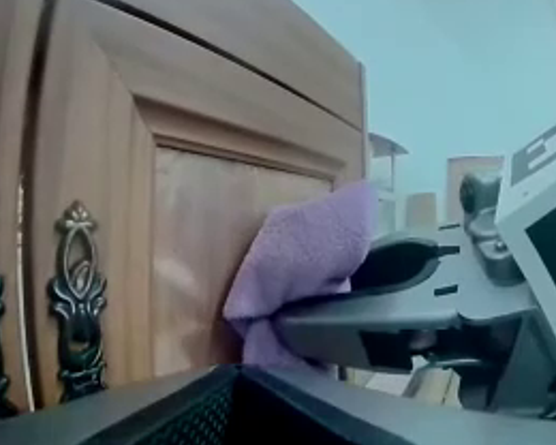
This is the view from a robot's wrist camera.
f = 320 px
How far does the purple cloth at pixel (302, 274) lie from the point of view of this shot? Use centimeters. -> Around 16.0 centimetres
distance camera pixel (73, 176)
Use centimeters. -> Around 9.4 centimetres
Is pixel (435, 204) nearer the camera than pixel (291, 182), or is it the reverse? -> Pixel (291, 182)
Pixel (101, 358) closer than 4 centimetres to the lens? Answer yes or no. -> No
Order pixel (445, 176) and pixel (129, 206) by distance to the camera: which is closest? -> Pixel (129, 206)
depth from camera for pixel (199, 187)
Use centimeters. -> Around 15.1 centimetres
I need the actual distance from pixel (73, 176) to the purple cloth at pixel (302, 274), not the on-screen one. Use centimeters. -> Around 11.2 centimetres
